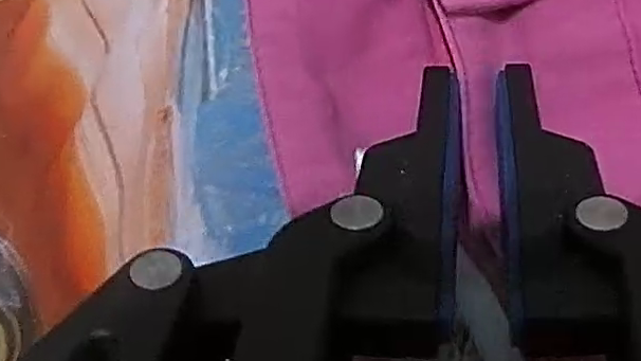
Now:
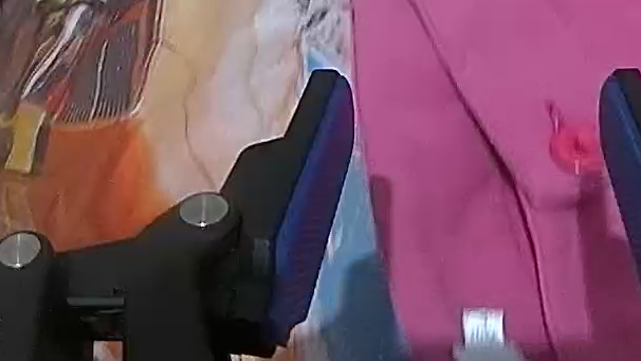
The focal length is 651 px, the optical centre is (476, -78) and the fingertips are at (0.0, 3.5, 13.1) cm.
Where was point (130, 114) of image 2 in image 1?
out of view
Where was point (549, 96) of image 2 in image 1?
out of view
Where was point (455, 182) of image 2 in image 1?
out of view
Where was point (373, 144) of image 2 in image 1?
out of view
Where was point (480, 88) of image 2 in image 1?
out of view
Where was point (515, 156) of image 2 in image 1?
out of view
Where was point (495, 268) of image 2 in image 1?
[406, 93]
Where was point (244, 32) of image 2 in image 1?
out of view
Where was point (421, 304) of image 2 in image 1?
[307, 145]
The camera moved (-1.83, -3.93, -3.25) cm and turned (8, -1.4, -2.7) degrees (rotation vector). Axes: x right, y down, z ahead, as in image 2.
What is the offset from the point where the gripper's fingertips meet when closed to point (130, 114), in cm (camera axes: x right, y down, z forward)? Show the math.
In image 1: out of view, so can't triangulate
Depth ≈ 24.6 cm
Right of the camera ≈ -15.1 cm
Down from the camera ≈ 8.4 cm
Offset = (right, down, depth) - fingertips = (-15.1, 8.4, 24.6) - (0.0, 3.5, 13.1) = (-15.1, 4.9, 11.5) cm
Between the fingers? no
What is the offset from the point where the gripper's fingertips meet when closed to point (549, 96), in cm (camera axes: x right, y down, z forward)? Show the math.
In image 1: out of view, so can't triangulate
Depth ≈ 18.3 cm
Right of the camera = (x - centre x) × depth / focal length = (549 - 476) × 18.3 / 651 = 2.1 cm
Down from the camera = (y - centre y) × depth / focal length = (96 - (-78)) × 18.3 / 651 = 4.9 cm
Offset = (right, down, depth) - fingertips = (2.1, 4.9, 18.3) - (0.0, 3.5, 13.1) = (2.1, 1.4, 5.2) cm
Between the fingers? no
